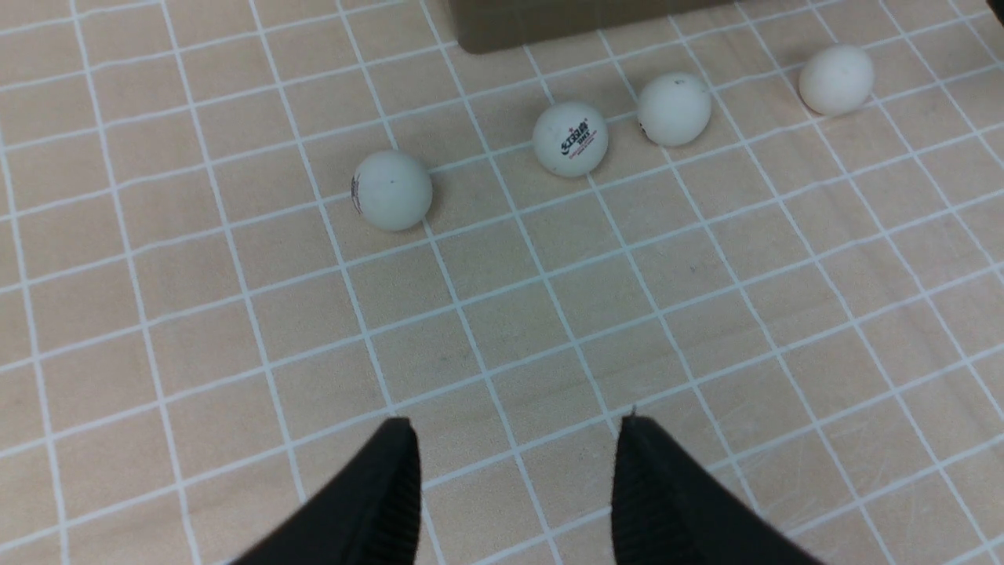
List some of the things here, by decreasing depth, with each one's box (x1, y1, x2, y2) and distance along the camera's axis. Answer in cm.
- white ping pong ball: [798, 45, 875, 116], 39.5 cm
- white ping pong ball: [638, 72, 712, 148], 37.4 cm
- white ping pong ball: [532, 101, 609, 178], 36.0 cm
- white ping pong ball: [351, 150, 433, 231], 33.9 cm

